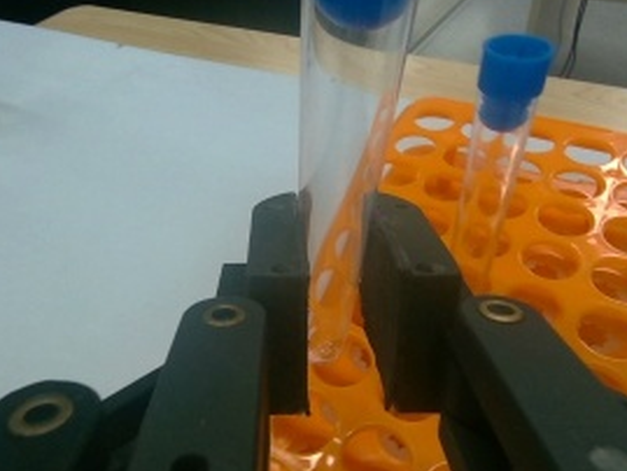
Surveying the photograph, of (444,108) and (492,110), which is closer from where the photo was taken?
(492,110)

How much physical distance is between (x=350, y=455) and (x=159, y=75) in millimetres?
360

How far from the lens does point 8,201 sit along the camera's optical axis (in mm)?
307

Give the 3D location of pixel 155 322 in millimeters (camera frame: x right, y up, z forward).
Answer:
(-73, -41, 232)

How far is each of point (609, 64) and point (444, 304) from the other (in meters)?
1.786

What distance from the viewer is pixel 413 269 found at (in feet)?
0.257

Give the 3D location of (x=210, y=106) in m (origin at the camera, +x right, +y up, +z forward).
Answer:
(-0.075, 0.094, 0.367)

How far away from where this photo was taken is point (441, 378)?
83 mm

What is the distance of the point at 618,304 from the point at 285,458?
11.1 centimetres

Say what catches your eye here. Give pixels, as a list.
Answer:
- clear blue-capped tube (350, 138)

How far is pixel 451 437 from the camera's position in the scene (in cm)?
7.8

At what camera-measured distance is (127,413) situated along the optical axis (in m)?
0.065

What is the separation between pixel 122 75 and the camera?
41.8 centimetres

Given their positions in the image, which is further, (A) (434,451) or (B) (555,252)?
(B) (555,252)

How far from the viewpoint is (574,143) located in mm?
224

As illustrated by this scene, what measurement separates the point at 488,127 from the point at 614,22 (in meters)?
1.711

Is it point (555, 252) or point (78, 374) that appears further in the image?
point (78, 374)

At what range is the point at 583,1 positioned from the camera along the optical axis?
1.262 m
